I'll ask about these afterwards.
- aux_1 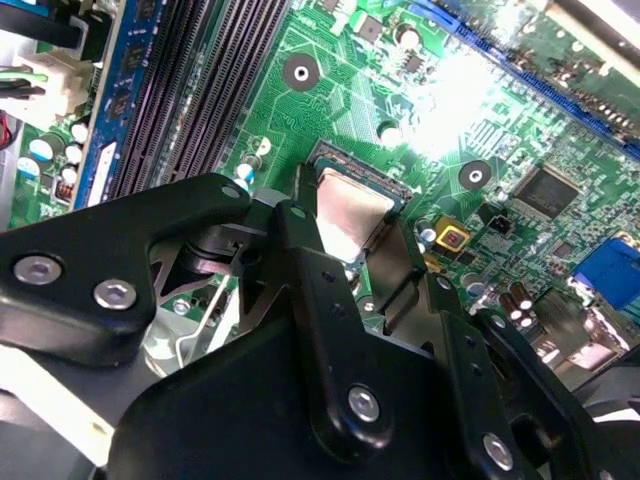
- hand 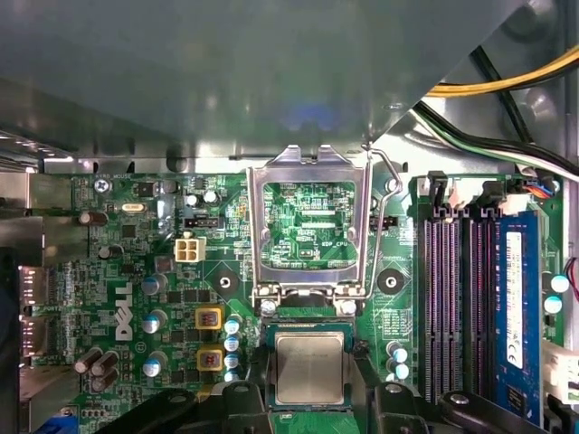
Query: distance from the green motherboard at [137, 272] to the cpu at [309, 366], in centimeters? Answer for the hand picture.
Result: 8.8 cm
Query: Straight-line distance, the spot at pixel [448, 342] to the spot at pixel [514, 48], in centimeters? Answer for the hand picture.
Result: 14.6 cm
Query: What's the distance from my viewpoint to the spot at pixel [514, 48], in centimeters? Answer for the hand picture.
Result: 17.5 cm
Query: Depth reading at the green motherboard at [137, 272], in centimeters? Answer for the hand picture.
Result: 16.2 cm
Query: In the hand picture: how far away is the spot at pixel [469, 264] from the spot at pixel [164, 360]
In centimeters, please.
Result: 14.3 cm
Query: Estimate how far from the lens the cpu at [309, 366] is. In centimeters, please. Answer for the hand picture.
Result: 15.5 cm
